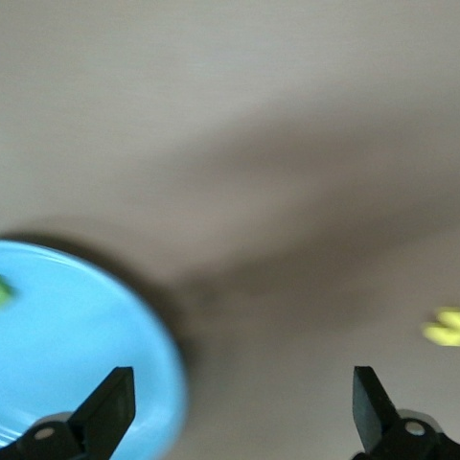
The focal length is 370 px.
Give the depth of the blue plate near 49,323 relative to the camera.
~9.5 in

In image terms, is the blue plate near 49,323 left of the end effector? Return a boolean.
true

